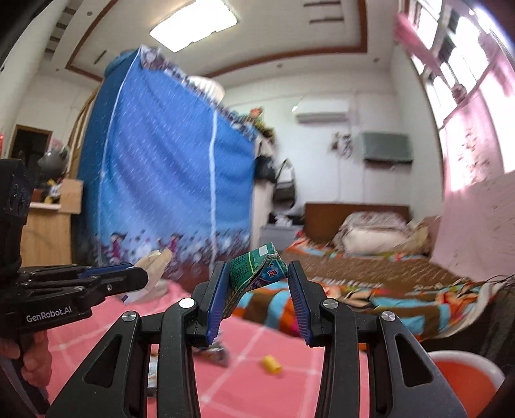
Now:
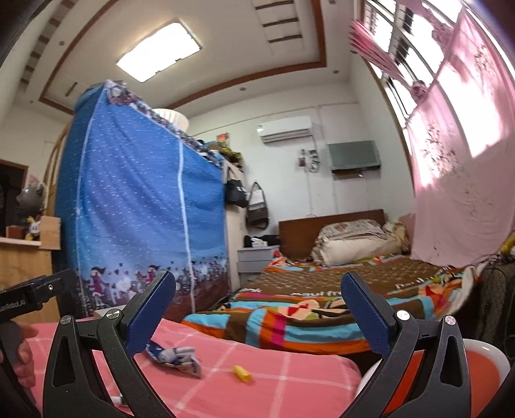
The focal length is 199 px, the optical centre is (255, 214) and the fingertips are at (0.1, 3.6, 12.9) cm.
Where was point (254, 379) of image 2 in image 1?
[283, 372]
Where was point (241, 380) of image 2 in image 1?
[270, 372]
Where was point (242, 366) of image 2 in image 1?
[274, 356]
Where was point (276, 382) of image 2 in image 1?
[305, 376]
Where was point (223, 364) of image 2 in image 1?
[251, 352]
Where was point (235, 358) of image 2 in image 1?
[263, 346]
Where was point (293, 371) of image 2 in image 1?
[321, 365]
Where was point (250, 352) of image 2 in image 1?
[278, 340]
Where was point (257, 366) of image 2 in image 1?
[287, 358]
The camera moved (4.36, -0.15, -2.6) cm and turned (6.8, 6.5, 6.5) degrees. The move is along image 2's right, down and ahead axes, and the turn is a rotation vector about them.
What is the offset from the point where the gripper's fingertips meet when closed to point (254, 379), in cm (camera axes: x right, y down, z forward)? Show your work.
In image 1: (283, 372)
Lens distortion: too large to triangulate
Estimated depth ≈ 21.0 cm
Right of the camera ≈ -0.2 cm
Down from the camera ≈ 23.4 cm
Offset = (right, down, depth) - fingertips = (-0.2, 23.4, 21.0) - (0.1, 3.6, 12.9) = (-0.3, 19.8, 8.1) cm
Between the fingers? no
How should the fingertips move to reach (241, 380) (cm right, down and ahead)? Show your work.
In image 1: (270, 372)
Lens distortion: too large to triangulate
Estimated depth ≈ 20.6 cm
Right of the camera ≈ -1.9 cm
Down from the camera ≈ 23.4 cm
Offset = (right, down, depth) - fingertips = (-1.9, 23.4, 20.6) - (0.1, 3.6, 12.9) = (-2.0, 19.8, 7.7) cm
Between the fingers? no
